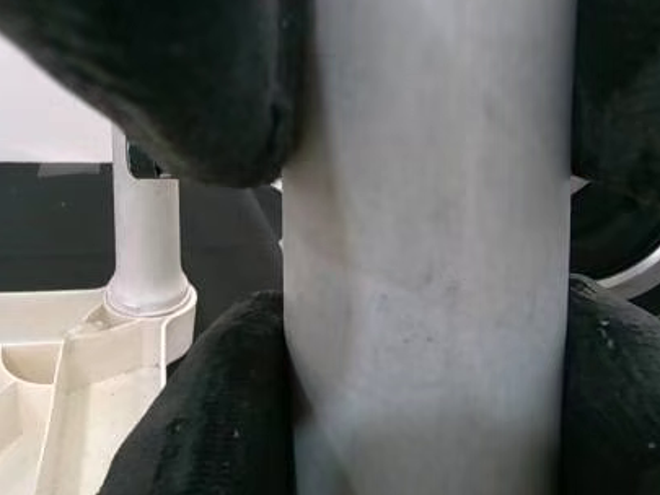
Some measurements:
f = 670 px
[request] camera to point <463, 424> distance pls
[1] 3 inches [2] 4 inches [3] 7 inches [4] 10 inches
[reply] [1] 3 inches
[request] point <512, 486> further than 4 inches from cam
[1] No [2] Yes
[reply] [1] No
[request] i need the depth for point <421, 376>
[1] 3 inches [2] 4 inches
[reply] [1] 3 inches
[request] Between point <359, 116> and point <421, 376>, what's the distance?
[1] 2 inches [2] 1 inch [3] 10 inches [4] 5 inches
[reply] [2] 1 inch
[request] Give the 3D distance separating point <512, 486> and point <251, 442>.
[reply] 1 inch.
